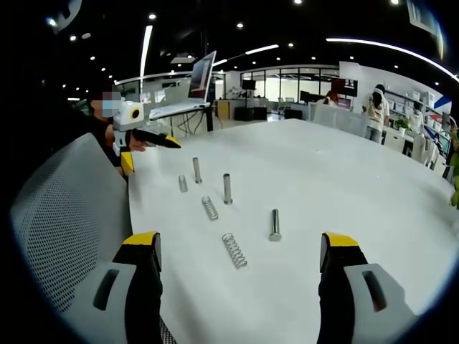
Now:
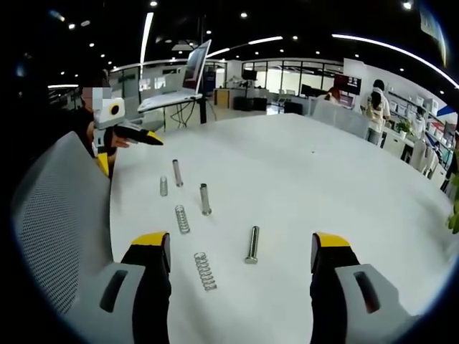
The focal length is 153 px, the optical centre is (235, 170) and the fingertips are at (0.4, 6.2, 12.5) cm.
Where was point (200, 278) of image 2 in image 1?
[230, 257]
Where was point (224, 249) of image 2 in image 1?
[249, 230]
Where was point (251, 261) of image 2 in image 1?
[275, 237]
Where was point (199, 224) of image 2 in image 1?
[223, 212]
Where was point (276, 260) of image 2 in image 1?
[295, 240]
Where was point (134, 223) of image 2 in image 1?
[157, 218]
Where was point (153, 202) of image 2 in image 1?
[174, 197]
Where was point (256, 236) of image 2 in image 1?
[276, 217]
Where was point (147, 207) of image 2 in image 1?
[169, 202]
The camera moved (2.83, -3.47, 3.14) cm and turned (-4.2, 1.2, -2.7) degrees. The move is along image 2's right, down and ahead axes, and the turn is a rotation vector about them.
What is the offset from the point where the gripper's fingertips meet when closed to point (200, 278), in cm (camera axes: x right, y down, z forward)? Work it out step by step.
Same point in image 1: (230, 257)
Lens distortion: too large to triangulate
Depth ≈ 15.3 cm
Right of the camera ≈ -4.4 cm
Down from the camera ≈ 13.7 cm
From the fingertips = (right, down, depth) − fingertips = (-4.4, 13.7, 15.3) − (0.4, 6.2, 12.5) = (-4.8, 7.5, 2.8) cm
Is that point where the fingertips would close? no
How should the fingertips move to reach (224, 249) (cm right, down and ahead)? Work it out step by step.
Same point in image 1: (249, 230)
Lens distortion: too large to triangulate
Depth ≈ 19.3 cm
Right of the camera ≈ -1.5 cm
Down from the camera ≈ 11.2 cm
From the fingertips = (right, down, depth) − fingertips = (-1.5, 11.2, 19.3) − (0.4, 6.2, 12.5) = (-1.9, 5.0, 6.8) cm
Is that point where the fingertips would close? no
